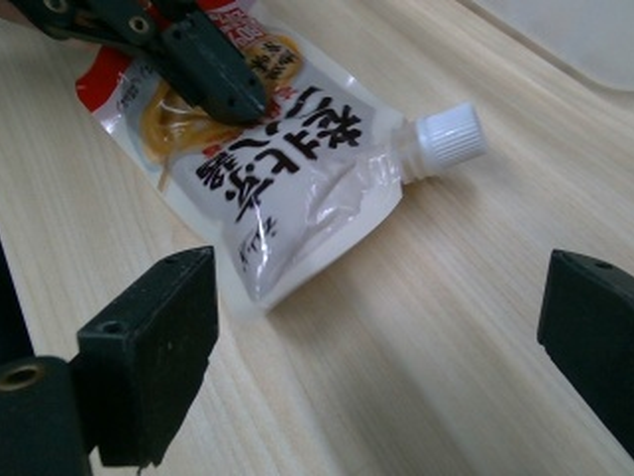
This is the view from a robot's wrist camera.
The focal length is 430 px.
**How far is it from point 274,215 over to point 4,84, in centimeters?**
20 cm

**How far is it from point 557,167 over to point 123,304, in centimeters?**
14 cm

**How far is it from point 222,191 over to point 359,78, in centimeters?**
8 cm

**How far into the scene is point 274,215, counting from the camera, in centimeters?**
14 cm

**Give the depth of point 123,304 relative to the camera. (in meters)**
0.07 m

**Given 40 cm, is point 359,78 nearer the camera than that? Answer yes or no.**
yes

